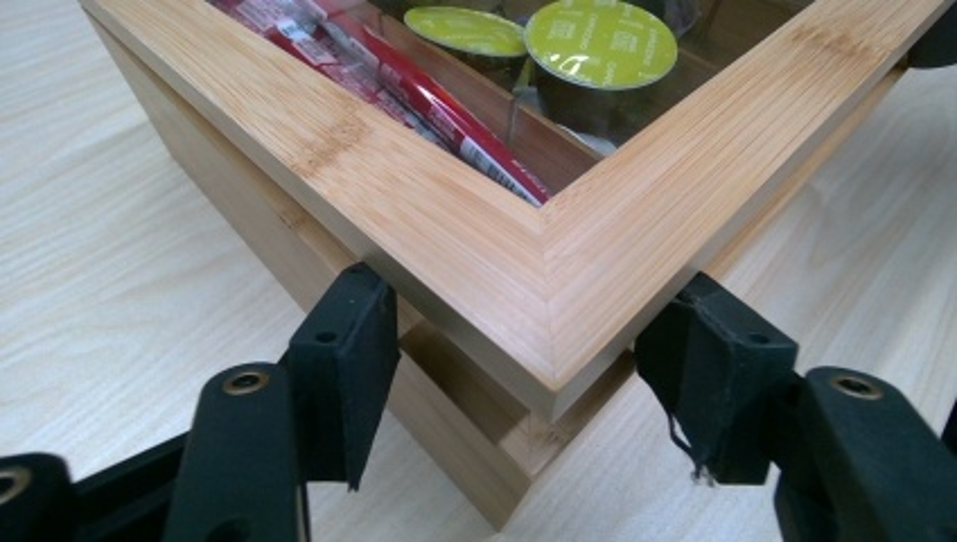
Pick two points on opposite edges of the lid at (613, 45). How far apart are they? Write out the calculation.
True size ≈ 5.1 cm
Opposite edges: (529, 45), (675, 45)
Size in the image = 675 - 529 = 146 px
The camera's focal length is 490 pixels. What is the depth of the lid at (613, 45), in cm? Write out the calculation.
Distance from the camera = focal length × true size / size in the image = 490 × 5.1 / 146 = 17.1 cm
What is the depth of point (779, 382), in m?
0.070
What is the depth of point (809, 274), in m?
0.216
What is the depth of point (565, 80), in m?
0.159
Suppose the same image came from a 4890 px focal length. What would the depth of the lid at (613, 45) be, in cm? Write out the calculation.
Distance from the camera = focal length × true size / size in the image = 4890 × 5.1 / 146 = 170.8 cm
